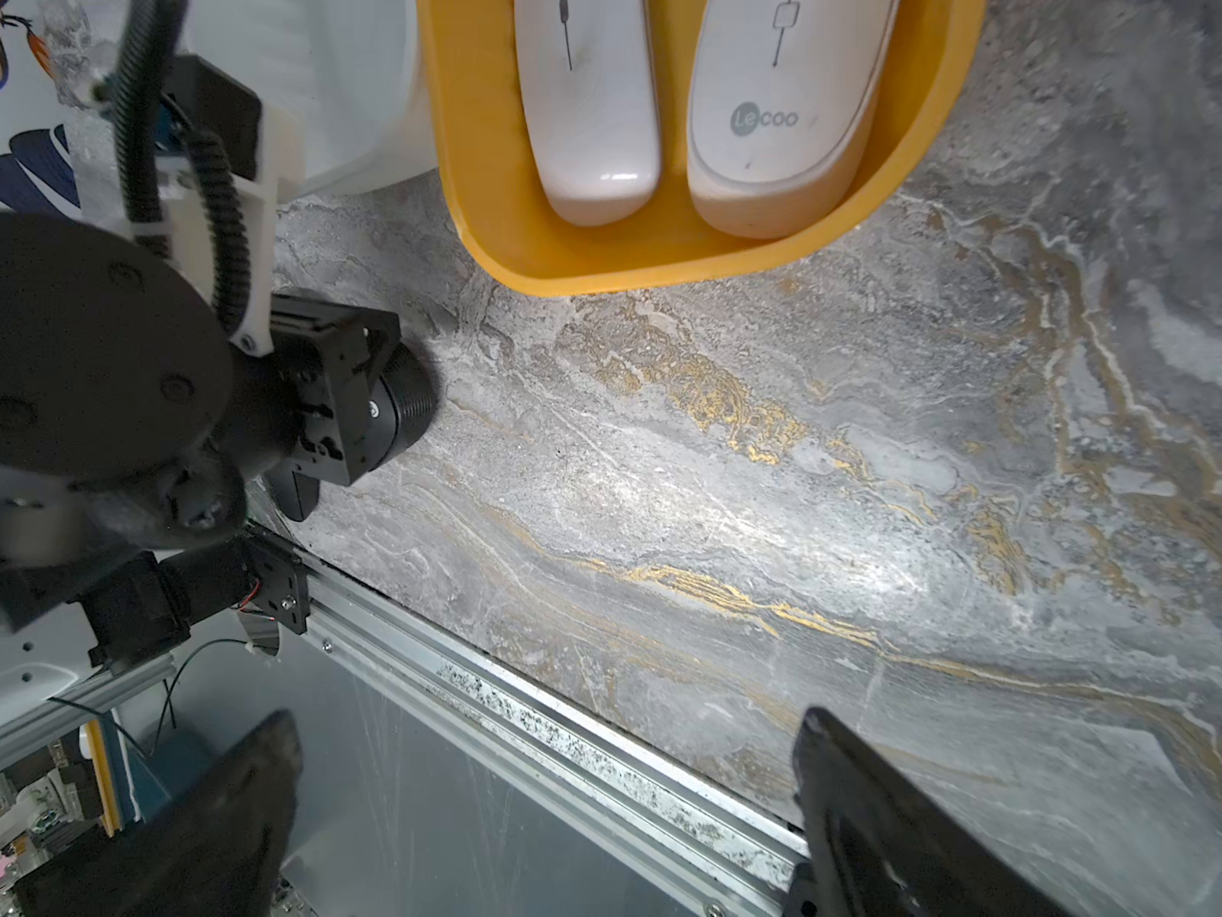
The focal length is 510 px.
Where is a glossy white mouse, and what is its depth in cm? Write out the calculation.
Pixel: (583, 46)
Opposite edges: (525, 116), (654, 101)
Apparent span = sqrt((654 - 525)^2 + (116 - 101)^2) = 130 px
True span: about 5.2 cm
Depth = focal length * true span / apparent span = 510 * 5.2 / 130 = 20.4 cm
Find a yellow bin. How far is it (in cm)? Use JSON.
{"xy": [547, 256], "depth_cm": 21.0}
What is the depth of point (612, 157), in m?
0.197
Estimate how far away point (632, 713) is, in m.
0.296
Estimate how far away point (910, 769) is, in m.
0.222
